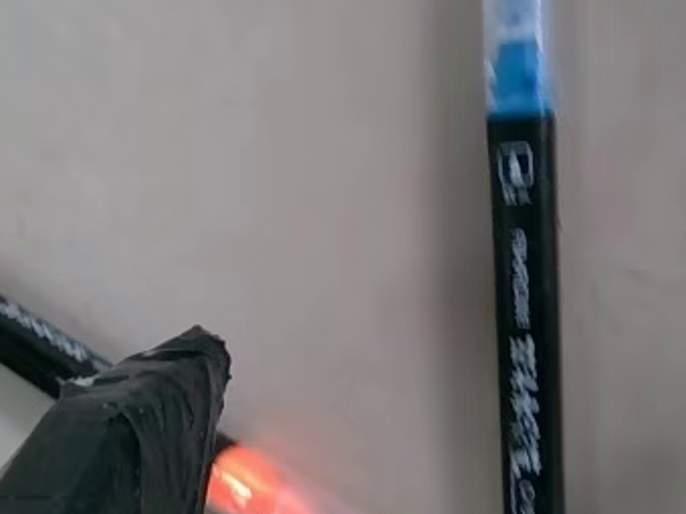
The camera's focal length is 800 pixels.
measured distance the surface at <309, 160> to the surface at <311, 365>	0.03 m.
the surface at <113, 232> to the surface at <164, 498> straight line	0.07 m.
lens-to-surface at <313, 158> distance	0.13 m.
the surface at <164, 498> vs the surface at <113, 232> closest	The surface at <164, 498>.
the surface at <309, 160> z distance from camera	0.13 m.
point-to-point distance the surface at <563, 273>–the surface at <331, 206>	0.04 m.
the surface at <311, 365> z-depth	0.13 m.
